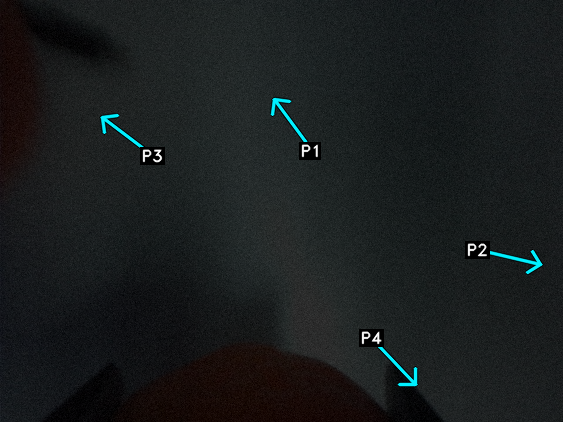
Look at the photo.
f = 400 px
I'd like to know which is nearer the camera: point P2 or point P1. Point P1 sits closer.
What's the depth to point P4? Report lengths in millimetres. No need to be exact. Looks like 163mm.
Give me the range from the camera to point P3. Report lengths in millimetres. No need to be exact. It's about 127mm away.
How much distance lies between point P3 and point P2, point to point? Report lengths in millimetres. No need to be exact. Approximately 184mm.
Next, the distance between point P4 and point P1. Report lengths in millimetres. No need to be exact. About 126mm, straight-line.
